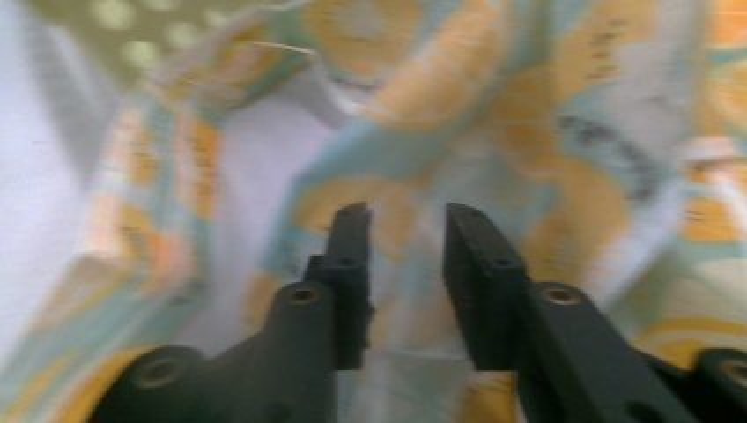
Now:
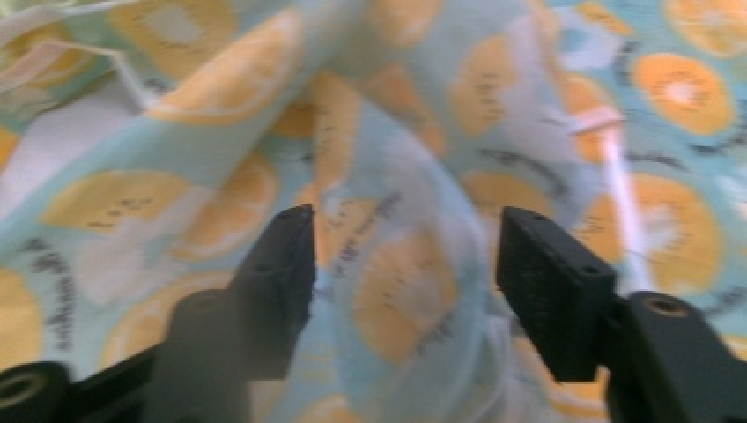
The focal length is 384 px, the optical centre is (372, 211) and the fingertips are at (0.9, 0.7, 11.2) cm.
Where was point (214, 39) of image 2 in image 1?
[396, 30]
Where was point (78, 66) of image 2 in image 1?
[267, 62]
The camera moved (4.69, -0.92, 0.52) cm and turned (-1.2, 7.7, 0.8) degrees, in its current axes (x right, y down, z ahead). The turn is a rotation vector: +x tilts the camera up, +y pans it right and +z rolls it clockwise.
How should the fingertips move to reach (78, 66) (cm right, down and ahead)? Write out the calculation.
Same point in image 1: (267, 62)
Lens distortion: small
With the camera's turn undone = (267, 62) rotated by (1.2, -7.7, -0.8) degrees = (206, 47)
Parallax in x = 206 - 78 = 128 px
Pixels from centre = 206 - 372 = -166 px
Depth = (focal length * move right - pixels from centre * move ahead) / parallax = (384 * 4.69 - (-166) * 0.52) / 128 = (1800.96 - (-86.32)) / 128 = 1887.28 / 128 = 14.7 cm
Right of the camera ~ -11.4 cm
Down from the camera ~ -5.6 cm
From the fingertips = (right, down, depth) - fingertips = (-11.4, -5.6, 14.7) - (0.9, 0.7, 11.2) = (-12.3, -6.3, 3.5) cm
Between the fingers? no
